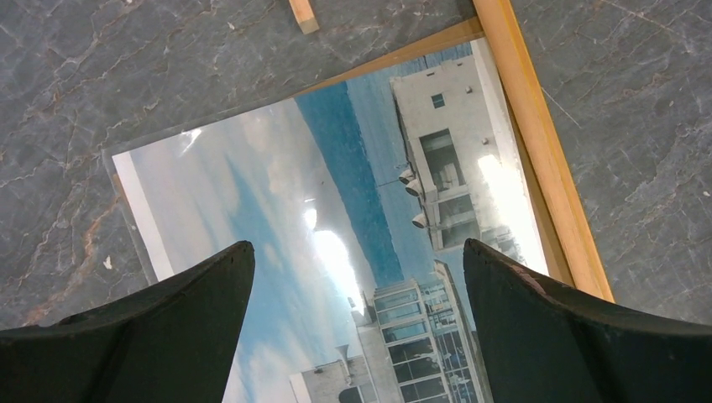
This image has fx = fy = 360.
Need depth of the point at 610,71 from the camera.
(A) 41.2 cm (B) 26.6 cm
(B) 26.6 cm
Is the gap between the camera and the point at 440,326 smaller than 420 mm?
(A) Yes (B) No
(A) Yes
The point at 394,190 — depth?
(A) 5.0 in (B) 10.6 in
(B) 10.6 in
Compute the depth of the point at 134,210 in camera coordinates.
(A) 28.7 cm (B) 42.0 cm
(A) 28.7 cm
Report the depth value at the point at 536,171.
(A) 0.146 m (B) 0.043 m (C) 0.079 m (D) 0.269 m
(D) 0.269 m
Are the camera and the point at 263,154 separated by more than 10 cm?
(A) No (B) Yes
(B) Yes
